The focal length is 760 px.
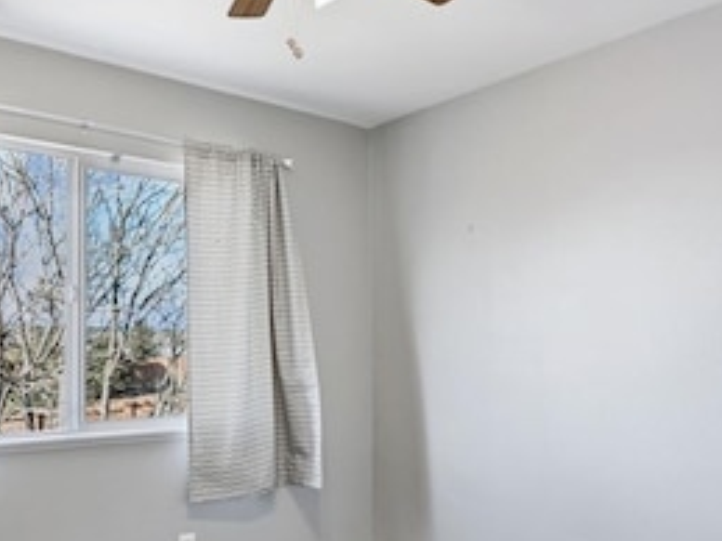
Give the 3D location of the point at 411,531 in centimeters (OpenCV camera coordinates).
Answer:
(26, 137, 382)

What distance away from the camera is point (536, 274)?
3326mm

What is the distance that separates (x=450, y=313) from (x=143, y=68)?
1.79 meters

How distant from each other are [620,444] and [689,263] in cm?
75

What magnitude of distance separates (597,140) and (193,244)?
70.6 inches

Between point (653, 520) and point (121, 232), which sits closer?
point (653, 520)

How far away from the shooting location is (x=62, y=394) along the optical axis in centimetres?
314

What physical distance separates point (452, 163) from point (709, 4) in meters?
1.33

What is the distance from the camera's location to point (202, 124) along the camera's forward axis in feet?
11.9

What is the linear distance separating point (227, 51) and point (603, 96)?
1538 mm

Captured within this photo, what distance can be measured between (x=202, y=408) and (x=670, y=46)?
2423 millimetres

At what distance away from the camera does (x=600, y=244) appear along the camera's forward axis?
3091 mm

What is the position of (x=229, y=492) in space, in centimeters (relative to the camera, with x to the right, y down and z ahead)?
(-61, 104, 344)

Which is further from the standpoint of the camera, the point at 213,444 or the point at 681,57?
the point at 213,444

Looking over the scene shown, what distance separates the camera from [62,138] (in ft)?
10.5

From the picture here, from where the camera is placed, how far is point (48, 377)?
311cm

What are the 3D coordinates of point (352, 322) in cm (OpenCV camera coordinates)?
(-4, 30, 408)

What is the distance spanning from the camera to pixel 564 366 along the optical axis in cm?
318

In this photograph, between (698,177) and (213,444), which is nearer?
(698,177)

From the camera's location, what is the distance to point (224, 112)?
12.1ft

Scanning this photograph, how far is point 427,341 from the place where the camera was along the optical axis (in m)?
3.83
